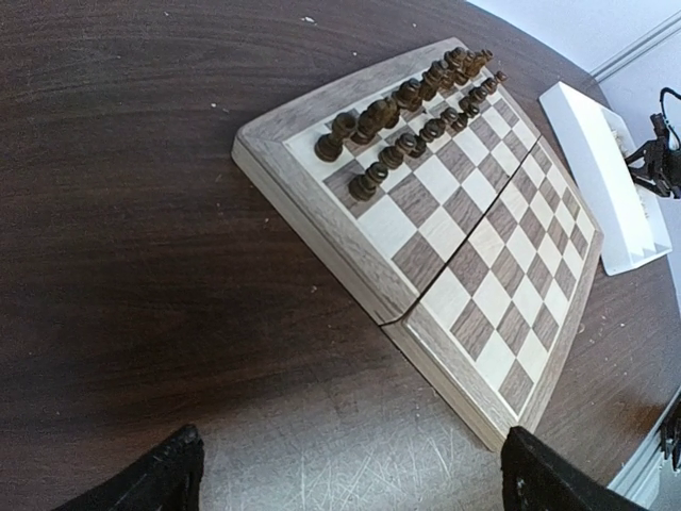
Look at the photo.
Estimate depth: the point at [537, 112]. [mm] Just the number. 408
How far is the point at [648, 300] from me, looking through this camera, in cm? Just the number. 43.9
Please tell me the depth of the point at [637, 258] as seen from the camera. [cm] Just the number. 36.9
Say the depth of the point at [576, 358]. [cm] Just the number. 30.7
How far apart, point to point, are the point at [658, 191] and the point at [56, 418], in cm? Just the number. 75.6
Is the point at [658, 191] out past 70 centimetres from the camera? Nope.
